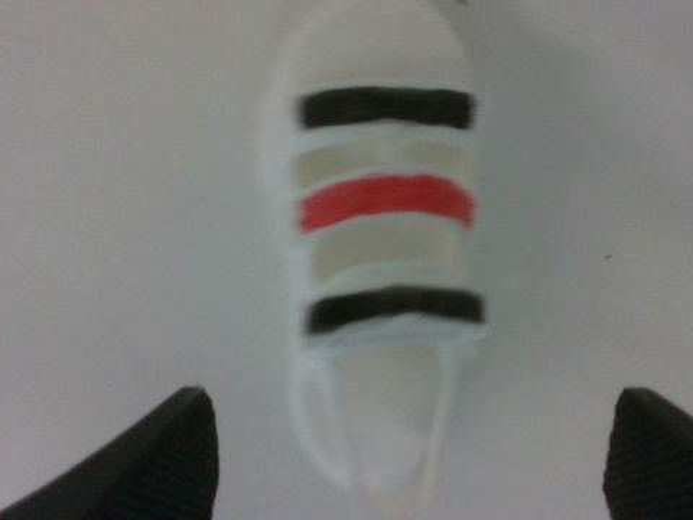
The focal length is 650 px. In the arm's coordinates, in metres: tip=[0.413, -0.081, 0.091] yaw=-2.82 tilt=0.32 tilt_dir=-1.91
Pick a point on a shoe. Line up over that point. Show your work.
Shoe: at (381, 246)
Where the gripper would land: (374, 383)
Offset right in the image ≈ 0.000 m
Offset up in the image ≈ 0.033 m
Image right, in the arm's axes = (cos(yaw), sin(yaw)) = (cos(-2.82), sin(-2.82)) = (-0.949, -0.316)
Image up, in the arm's axes = (-sin(yaw), cos(yaw)) = (0.316, -0.949)
Move = offset right × image right + offset up × image up = 0.000 × (-0.949, -0.316) + 0.033 × (0.316, -0.949) = (0.010, -0.031) m
Target = tip + move = (0.413, -0.081) + (0.010, -0.031) = (0.423, -0.112) m
Distance to move = √(0.010² + (-0.031)²) = 0.033 m
Lined up to begin with (within 0.02 m)? 0.033 ≥ 0.02, so no
